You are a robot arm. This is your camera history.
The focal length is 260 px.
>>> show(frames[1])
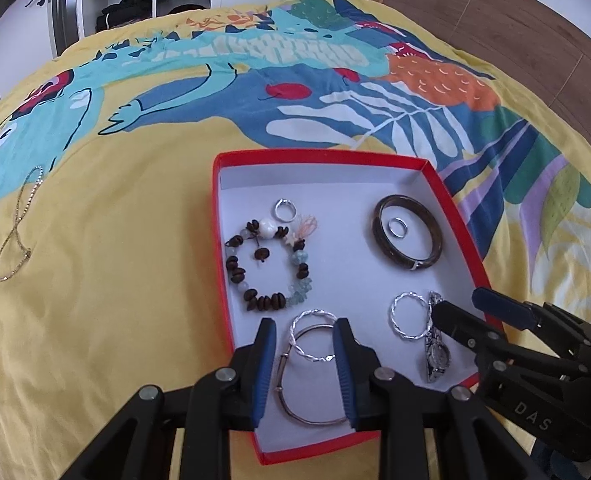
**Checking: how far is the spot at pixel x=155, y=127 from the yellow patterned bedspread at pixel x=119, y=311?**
approximately 20.3 cm

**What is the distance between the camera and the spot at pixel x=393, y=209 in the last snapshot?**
approximately 23.7 cm

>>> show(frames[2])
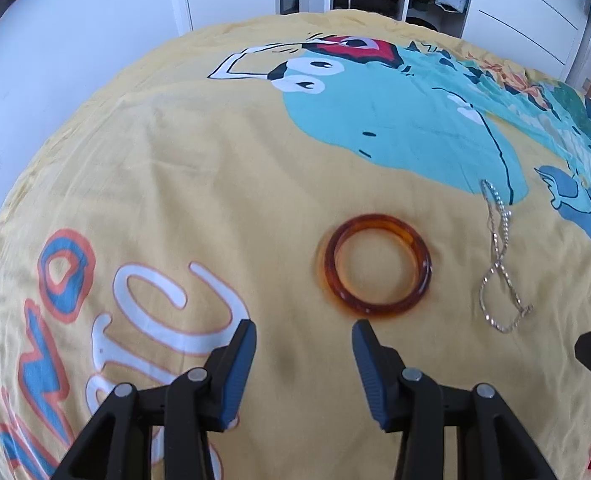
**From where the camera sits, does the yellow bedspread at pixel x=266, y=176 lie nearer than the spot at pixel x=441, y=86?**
yep

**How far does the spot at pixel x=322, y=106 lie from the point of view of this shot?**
approximately 26.8 cm

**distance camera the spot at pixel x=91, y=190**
approximately 21.3 cm

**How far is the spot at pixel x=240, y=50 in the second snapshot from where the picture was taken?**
approximately 40.9 cm

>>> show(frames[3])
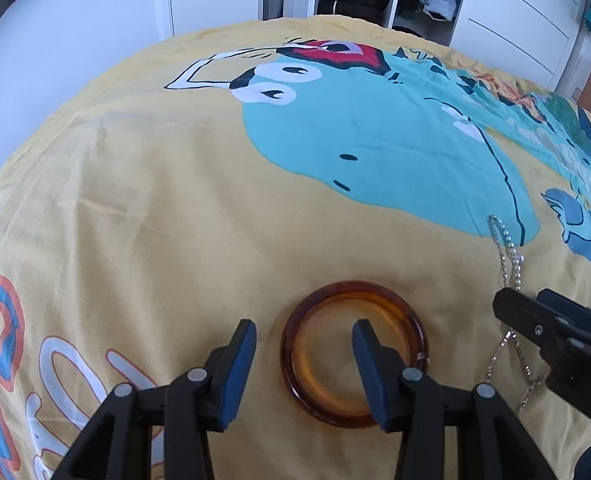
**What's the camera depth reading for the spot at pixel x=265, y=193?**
approximately 16.6 cm

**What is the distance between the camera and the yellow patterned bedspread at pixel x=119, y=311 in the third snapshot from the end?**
approximately 14.8 cm

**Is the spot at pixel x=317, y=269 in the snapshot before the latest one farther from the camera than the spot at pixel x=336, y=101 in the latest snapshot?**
nope

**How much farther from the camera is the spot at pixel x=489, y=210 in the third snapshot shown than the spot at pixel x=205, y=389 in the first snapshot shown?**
10.7 cm

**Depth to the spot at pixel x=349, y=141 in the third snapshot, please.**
approximately 20.4 cm

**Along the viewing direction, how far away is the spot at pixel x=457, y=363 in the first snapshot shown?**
approximately 17.1 cm

